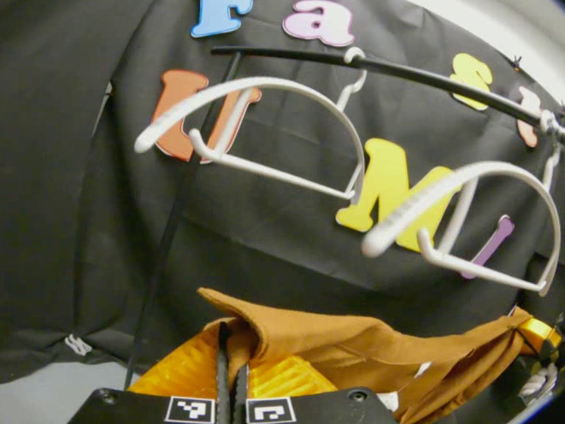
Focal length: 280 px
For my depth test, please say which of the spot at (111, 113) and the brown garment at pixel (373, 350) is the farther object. The spot at (111, 113).
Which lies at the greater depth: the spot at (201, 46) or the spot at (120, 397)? The spot at (201, 46).
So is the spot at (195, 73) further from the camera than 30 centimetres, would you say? Yes.
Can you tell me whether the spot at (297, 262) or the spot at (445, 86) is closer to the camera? The spot at (445, 86).
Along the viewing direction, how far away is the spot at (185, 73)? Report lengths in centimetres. About 67.4 centimetres.
